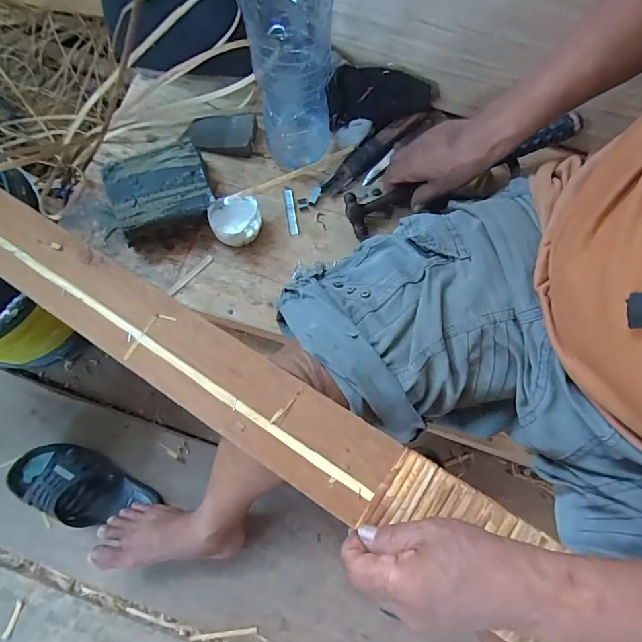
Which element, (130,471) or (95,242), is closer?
(95,242)

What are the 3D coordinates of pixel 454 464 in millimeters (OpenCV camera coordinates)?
(242, 256, 754)

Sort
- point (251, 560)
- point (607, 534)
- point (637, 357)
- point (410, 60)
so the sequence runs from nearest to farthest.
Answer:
1. point (637, 357)
2. point (607, 534)
3. point (410, 60)
4. point (251, 560)

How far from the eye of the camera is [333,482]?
0.347m

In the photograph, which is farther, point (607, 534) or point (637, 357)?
point (607, 534)

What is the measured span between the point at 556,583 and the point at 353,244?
36.3 cm

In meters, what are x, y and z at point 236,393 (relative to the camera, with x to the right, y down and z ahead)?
(-0.076, 0.064, 0.374)

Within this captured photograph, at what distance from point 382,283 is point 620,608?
27.2cm

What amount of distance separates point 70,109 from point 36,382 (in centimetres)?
69.3

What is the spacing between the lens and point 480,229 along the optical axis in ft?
1.234

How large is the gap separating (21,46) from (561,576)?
1318 millimetres

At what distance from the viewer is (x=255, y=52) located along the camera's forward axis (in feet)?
1.178

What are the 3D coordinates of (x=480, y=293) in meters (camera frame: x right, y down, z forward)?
(0.141, -0.025, 0.361)

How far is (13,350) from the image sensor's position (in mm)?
630

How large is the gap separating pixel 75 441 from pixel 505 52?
870 mm

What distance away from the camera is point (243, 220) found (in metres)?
0.488

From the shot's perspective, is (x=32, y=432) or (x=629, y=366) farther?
(x=32, y=432)

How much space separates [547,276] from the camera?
1.129ft

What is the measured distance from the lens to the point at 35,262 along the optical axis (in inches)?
16.91

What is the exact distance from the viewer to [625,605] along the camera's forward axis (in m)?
0.243

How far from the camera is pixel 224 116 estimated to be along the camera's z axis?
0.534 m

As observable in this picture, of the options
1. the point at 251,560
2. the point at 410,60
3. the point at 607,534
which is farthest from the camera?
the point at 251,560

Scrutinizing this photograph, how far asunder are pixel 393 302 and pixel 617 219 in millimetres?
177
